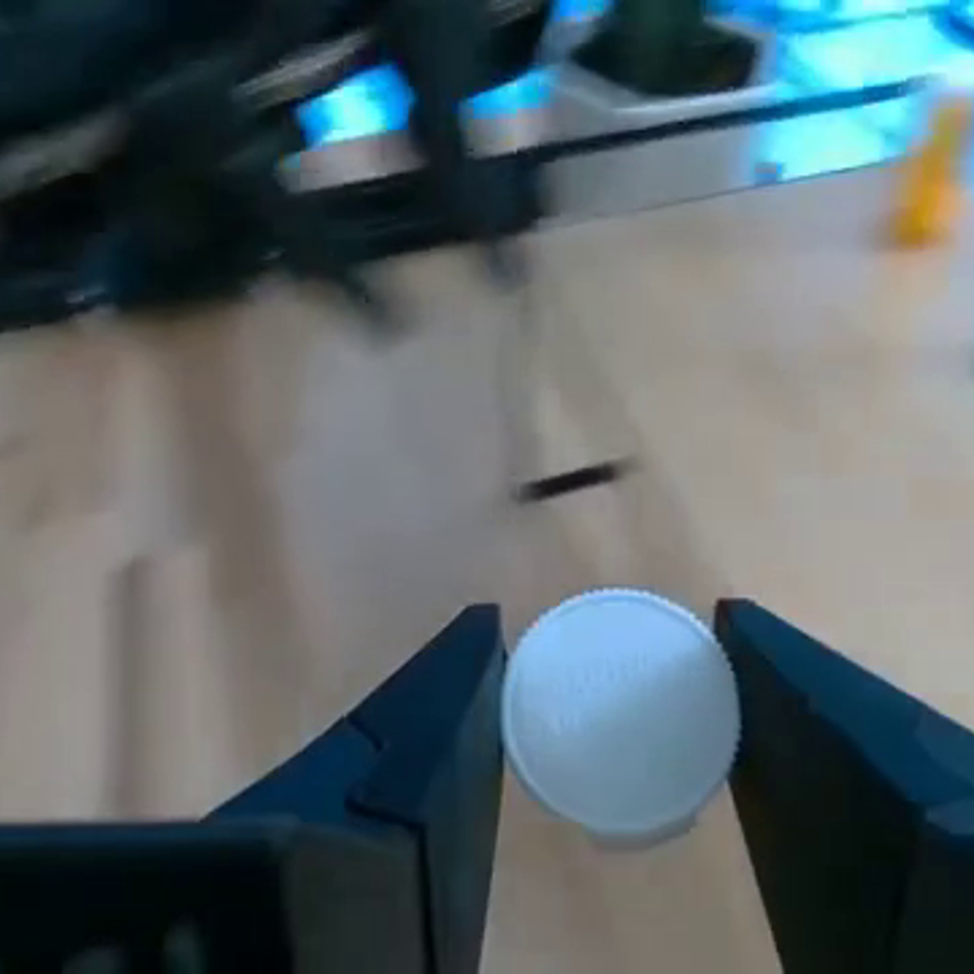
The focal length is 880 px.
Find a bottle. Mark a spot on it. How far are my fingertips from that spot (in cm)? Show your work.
Where the fingertips would meet: at (620, 637), depth ≈ 10.9 cm
Bottle: at (618, 710), depth ≈ 9.5 cm
Forward = object depth - fingertip depth = 9.5 - 10.9 = -1.4 cm
Right of the fingertips ≈ -0.2 cm
Down from the fingertips ≈ 0.6 cm
Distance = √(forward² + right² + down²) = √((-1.4)² + (-0.2)² + 0.6²) = 1.5 cm
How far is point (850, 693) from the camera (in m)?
0.078
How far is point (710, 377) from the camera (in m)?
0.280
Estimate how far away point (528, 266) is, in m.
0.327
